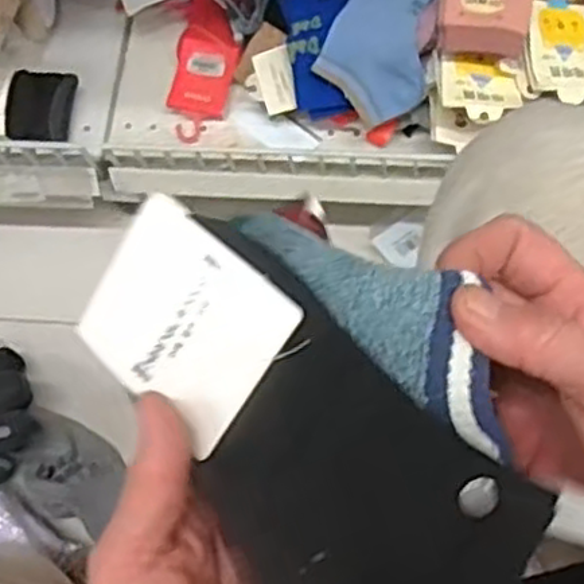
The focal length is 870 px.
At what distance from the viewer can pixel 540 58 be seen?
704mm

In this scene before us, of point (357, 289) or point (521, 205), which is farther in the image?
point (521, 205)

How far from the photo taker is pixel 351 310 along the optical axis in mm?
289

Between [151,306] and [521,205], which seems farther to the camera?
[521,205]

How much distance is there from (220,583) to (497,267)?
0.476 ft

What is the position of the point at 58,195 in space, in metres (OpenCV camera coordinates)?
(-0.226, -0.094, 0.866)

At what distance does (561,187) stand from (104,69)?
602 mm

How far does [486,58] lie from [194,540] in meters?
0.531

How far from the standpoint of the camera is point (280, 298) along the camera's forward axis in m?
0.294

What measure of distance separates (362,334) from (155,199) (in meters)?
0.093

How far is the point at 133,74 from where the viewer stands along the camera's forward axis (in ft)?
2.870

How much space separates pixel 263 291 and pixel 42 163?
61.0 centimetres

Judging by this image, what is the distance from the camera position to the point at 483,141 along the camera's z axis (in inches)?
16.76

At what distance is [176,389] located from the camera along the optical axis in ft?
1.017

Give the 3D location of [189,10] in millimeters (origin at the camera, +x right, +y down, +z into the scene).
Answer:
(-101, -280, 872)

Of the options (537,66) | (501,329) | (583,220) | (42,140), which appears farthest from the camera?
(42,140)

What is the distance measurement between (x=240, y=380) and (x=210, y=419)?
0.018 meters

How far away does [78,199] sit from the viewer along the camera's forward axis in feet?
2.829

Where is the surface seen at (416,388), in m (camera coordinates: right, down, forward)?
(0.039, 0.030, 0.272)

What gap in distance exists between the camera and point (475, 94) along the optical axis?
2.295 ft

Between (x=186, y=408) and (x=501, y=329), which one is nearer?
(x=501, y=329)

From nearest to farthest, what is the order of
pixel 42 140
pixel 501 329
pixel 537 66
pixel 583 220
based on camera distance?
pixel 501 329, pixel 583 220, pixel 537 66, pixel 42 140

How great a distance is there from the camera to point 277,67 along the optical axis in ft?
2.606
